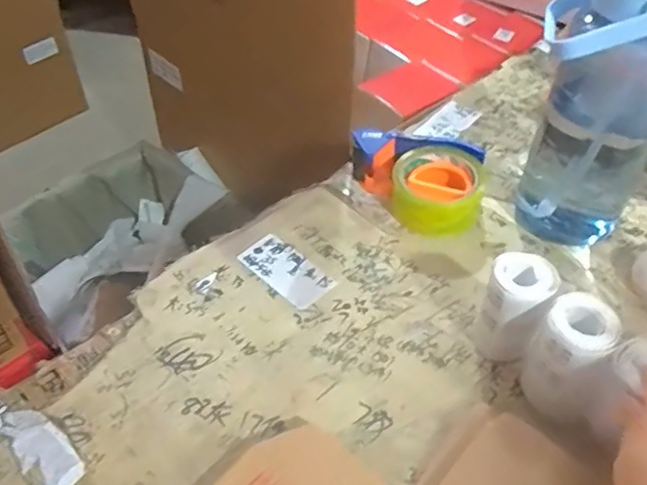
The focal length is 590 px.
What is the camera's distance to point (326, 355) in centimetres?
53.4

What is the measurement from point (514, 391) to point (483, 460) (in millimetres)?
91

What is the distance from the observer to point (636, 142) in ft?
1.782

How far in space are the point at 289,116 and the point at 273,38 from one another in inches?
5.36

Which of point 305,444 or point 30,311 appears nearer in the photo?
point 305,444

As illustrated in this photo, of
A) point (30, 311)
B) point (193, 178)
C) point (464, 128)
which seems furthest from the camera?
point (193, 178)

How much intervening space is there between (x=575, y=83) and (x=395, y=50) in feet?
1.882

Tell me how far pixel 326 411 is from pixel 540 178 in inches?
13.07

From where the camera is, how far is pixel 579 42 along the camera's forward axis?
47.7 cm

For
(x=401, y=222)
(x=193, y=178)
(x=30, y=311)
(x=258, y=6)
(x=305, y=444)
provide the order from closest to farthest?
(x=305, y=444)
(x=30, y=311)
(x=401, y=222)
(x=258, y=6)
(x=193, y=178)

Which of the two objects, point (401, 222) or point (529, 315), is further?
point (401, 222)

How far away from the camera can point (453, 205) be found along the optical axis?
61.7 centimetres

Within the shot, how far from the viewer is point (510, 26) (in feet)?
3.700

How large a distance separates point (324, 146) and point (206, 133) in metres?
0.252

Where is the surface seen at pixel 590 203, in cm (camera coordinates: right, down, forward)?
(28.0, -4.1, 61.7)

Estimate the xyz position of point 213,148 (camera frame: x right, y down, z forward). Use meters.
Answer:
(-0.210, -0.178, 1.121)

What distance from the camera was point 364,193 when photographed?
0.689 meters

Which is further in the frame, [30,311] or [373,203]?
[373,203]

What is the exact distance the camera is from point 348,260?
0.610 meters

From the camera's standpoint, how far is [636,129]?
1.770ft

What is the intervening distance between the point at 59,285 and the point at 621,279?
34.60 inches

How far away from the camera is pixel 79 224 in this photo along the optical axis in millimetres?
1115

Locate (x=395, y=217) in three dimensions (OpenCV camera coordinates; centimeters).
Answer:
(7.9, -2.8, 65.0)
